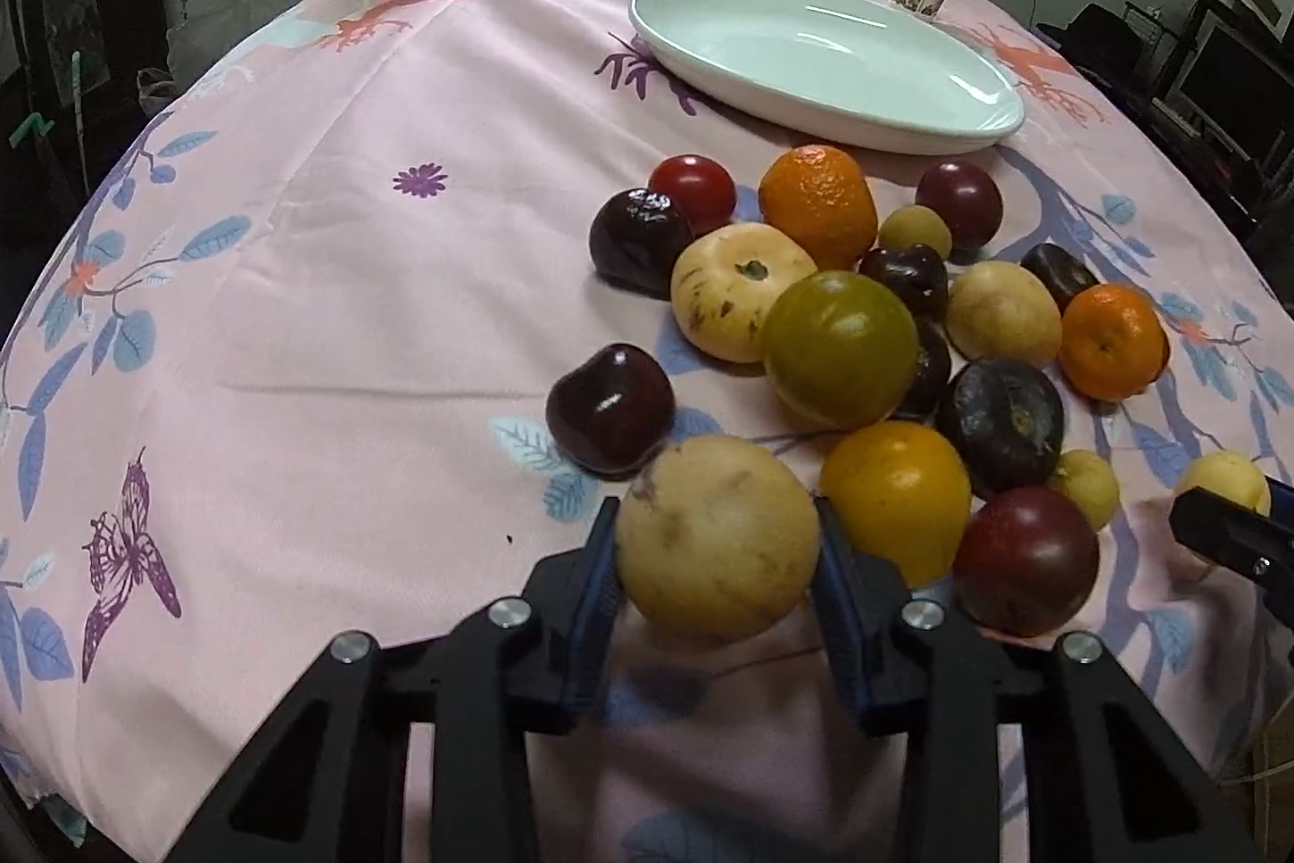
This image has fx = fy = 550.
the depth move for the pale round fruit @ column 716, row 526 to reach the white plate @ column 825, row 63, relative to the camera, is farther
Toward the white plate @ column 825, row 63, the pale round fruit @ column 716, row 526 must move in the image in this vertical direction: up.
